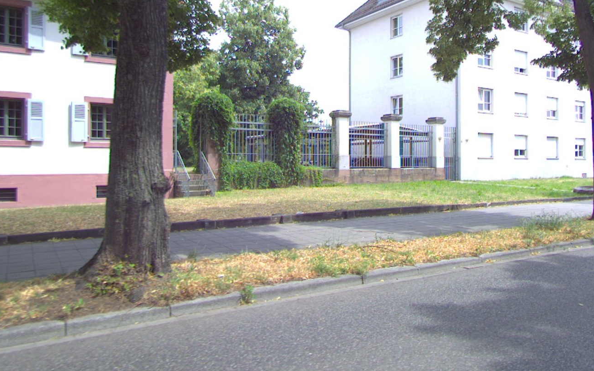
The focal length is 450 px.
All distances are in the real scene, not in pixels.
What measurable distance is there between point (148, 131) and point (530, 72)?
31.9m

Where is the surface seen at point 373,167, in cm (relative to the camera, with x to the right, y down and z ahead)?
(396, -91, 2329)

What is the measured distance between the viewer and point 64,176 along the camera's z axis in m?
15.7

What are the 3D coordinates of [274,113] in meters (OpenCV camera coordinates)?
(-0.99, -3.12, 19.98)

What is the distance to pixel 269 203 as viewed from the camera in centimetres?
1240

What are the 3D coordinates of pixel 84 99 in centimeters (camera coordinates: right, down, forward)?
(-758, -297, 1583)

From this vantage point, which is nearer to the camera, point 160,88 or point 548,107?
point 160,88

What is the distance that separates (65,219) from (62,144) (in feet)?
25.0

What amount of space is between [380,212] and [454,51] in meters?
4.67

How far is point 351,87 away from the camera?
34907mm

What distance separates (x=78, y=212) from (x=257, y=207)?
4.19 meters

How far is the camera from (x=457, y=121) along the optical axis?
26.8 m

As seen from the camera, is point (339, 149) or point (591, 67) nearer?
point (591, 67)

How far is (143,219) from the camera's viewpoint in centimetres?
476

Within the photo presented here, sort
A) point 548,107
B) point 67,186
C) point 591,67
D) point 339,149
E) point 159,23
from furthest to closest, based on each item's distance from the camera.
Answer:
point 548,107, point 339,149, point 67,186, point 591,67, point 159,23

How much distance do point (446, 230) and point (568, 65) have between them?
6559 millimetres

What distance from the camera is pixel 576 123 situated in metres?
34.0

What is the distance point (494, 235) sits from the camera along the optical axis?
795 cm

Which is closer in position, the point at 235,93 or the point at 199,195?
the point at 199,195

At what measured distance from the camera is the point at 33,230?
7474mm

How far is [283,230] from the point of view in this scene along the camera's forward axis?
8372mm

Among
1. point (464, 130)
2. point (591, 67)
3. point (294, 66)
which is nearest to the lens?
point (591, 67)

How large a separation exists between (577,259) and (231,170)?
14.1 metres
